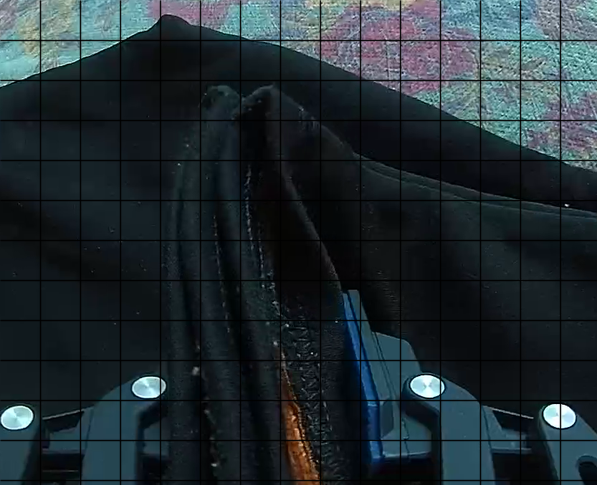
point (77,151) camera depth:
20.0 cm
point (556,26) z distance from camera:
16.1 cm
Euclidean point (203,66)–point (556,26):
16.9 cm
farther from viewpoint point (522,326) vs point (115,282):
Point (115,282)
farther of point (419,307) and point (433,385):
Point (419,307)
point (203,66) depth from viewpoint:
18.8 cm
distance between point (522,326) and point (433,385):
5.6 cm
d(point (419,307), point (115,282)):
12.7 cm
